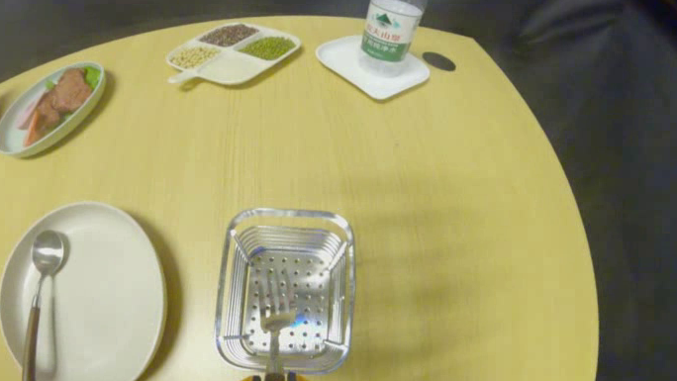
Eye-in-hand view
How far off is the spot at x=398, y=374 from the spot at x=139, y=239?
[A] 110.6 centimetres [B] 13.4 centimetres [C] 27.1 centimetres [D] 54.7 centimetres
[C]
Estimate depth: the spot at x=253, y=88.
[A] 38.5 centimetres [B] 26.9 centimetres [C] 18.8 centimetres [D] 55.1 centimetres
[A]
How far does the camera sit from the spot at x=398, y=374?
[A] 5.8 centimetres [B] 14.7 centimetres [C] 23.3 centimetres [D] 9.2 centimetres
[C]
Please tell me the depth of the spot at x=112, y=233 as seen from the camera.
[A] 48.8 centimetres [B] 25.6 centimetres [C] 93.2 centimetres
[B]
Please report the distance between the lens and the spot at x=419, y=139.
[A] 20.0 centimetres [B] 36.5 centimetres [C] 66.7 centimetres
[B]
